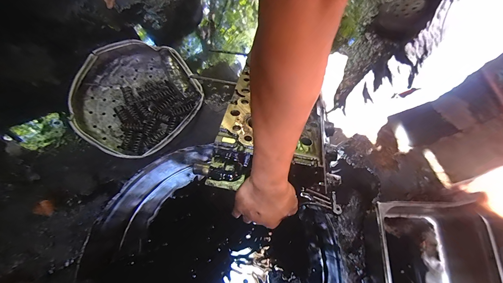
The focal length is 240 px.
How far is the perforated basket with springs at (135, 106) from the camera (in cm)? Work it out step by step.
Edge pixels: (68, 97), (204, 97)
Real size ≈ 44.7 cm
Size in the image = 204 - 68 = 136 px
Depth = focal length * real size / size in the image = 240 * 44.7 / 136 = 78.9 cm
